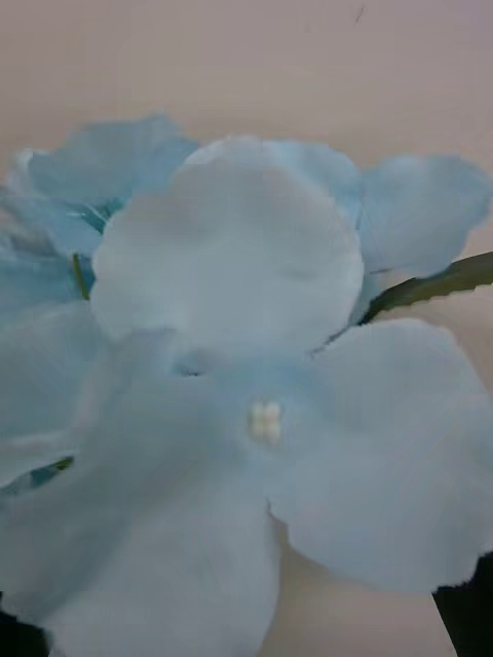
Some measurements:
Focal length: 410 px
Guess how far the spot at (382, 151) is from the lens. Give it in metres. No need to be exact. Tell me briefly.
About 0.14 meters.
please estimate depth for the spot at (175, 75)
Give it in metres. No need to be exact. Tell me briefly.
0.15 meters, roughly.
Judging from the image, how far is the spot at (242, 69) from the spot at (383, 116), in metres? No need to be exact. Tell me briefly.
Estimated: 0.06 meters.
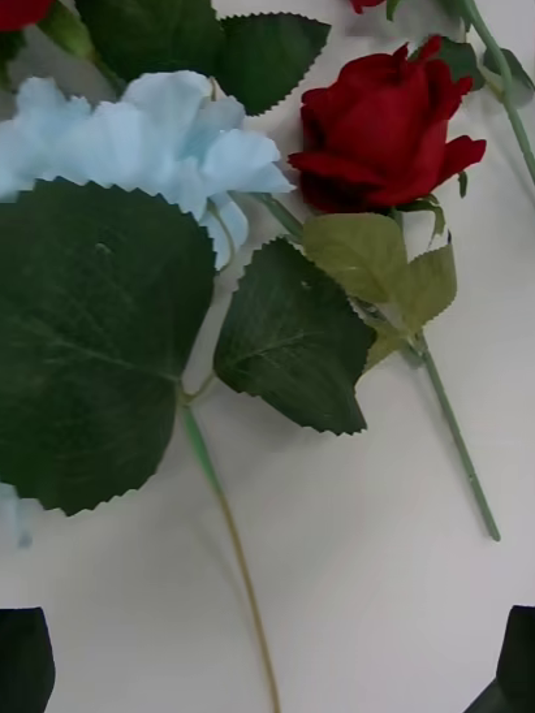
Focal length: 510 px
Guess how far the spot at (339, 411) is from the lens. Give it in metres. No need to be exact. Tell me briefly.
About 0.21 meters.
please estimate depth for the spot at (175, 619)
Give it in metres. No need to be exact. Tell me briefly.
0.24 meters, roughly.
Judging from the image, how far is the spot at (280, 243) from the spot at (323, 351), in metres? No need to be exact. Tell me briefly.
Estimated: 0.05 meters.
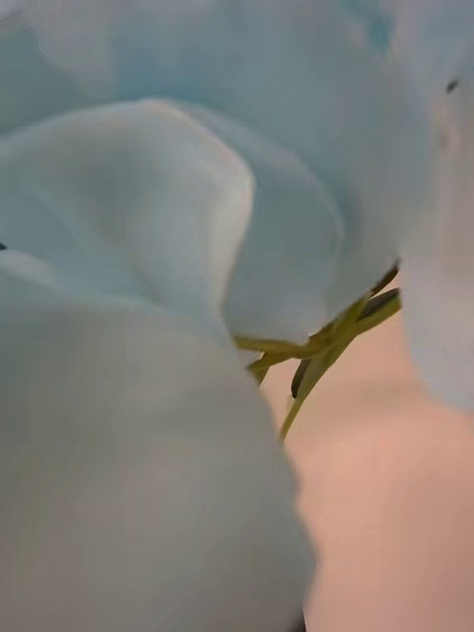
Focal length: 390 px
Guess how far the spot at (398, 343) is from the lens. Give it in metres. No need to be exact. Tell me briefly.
About 0.20 meters.
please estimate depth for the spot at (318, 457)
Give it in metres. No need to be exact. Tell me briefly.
0.20 meters, roughly.
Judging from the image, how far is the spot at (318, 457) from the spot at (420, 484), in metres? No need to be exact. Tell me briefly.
Estimated: 0.05 meters.
